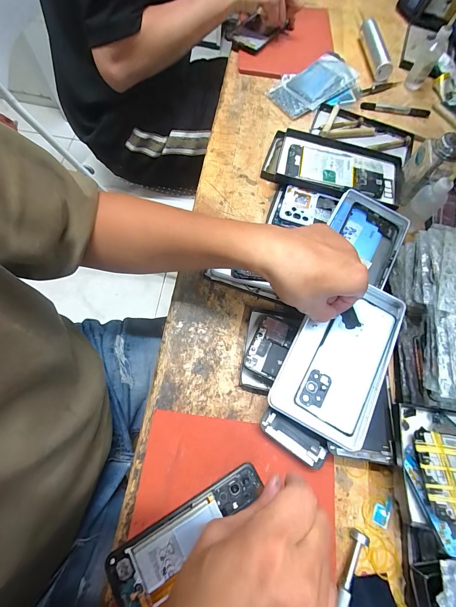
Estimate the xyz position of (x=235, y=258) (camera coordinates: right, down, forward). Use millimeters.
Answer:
(7, -41, 253)

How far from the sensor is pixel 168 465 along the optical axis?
294 millimetres

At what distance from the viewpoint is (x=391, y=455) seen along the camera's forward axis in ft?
0.926

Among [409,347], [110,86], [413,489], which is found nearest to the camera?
[413,489]

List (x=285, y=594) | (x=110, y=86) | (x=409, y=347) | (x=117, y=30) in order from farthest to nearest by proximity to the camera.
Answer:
1. (x=110, y=86)
2. (x=117, y=30)
3. (x=409, y=347)
4. (x=285, y=594)

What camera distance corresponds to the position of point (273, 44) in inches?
21.03

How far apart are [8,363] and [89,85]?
542 millimetres

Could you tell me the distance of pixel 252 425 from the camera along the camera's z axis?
12.40 inches

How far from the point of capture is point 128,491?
11.22 inches

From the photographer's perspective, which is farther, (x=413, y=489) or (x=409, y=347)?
(x=409, y=347)

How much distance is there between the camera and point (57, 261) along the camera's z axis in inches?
11.24

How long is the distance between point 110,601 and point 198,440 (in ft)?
0.498

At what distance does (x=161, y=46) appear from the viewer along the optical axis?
45.4 cm

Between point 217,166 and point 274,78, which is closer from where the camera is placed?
point 217,166

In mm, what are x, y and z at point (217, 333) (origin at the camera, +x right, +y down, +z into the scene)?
(-13, 37, 352)

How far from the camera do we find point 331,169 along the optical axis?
42.7 centimetres

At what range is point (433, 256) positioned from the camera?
282 mm

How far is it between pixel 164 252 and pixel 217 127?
0.312m

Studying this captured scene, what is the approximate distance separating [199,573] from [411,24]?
93.5 centimetres

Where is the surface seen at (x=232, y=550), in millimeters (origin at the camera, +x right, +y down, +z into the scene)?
(2, 145, 164)

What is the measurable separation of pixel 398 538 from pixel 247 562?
23.4cm

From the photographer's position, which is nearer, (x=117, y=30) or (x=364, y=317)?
(x=364, y=317)

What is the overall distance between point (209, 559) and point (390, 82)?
2.419ft
